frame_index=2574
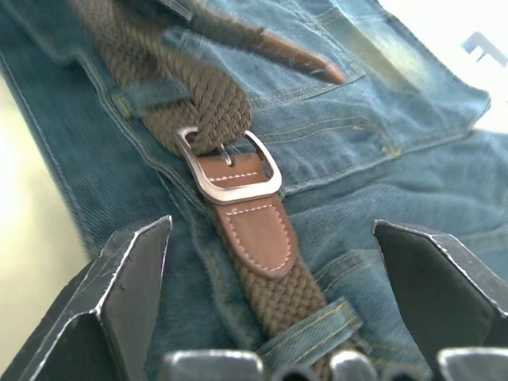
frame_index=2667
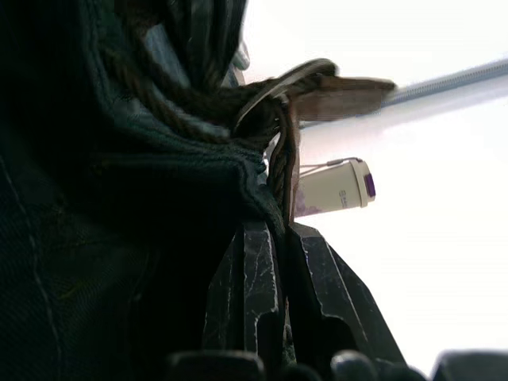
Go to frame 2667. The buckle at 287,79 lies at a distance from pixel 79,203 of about 0.077 metres.
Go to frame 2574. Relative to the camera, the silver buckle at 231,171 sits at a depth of 0.131 metres.
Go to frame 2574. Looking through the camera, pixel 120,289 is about 0.061 metres away.
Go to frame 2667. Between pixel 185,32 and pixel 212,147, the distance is 0.047 metres.
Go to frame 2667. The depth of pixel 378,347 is 0.058 metres.
